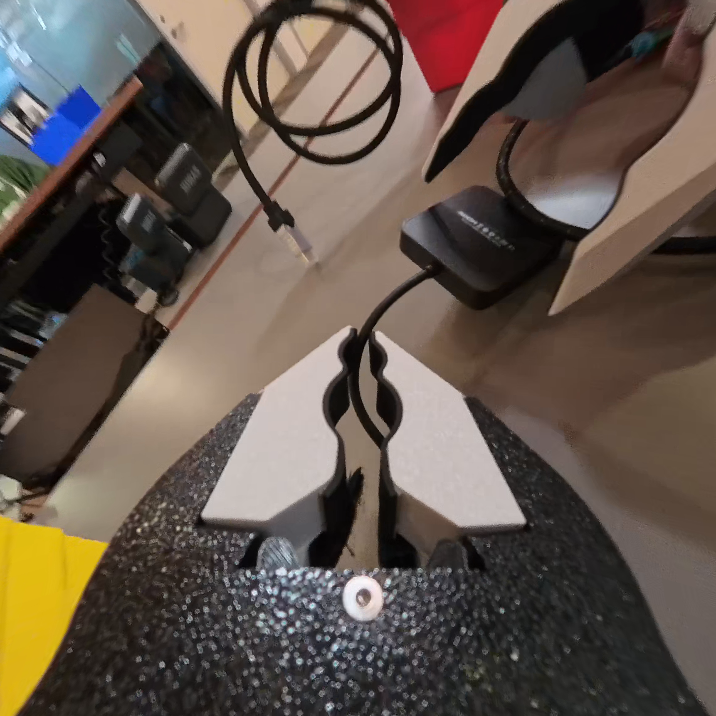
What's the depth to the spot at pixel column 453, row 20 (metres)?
Approx. 0.264 metres

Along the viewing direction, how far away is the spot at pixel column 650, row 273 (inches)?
Approx. 5.7 inches

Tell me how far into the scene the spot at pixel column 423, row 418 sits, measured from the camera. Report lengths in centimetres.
Approx. 8.8 centimetres

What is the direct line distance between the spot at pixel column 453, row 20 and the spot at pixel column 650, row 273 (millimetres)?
Approx. 259 millimetres

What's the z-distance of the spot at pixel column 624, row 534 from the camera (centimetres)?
Approx. 10.8 centimetres

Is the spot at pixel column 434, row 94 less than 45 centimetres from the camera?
Yes

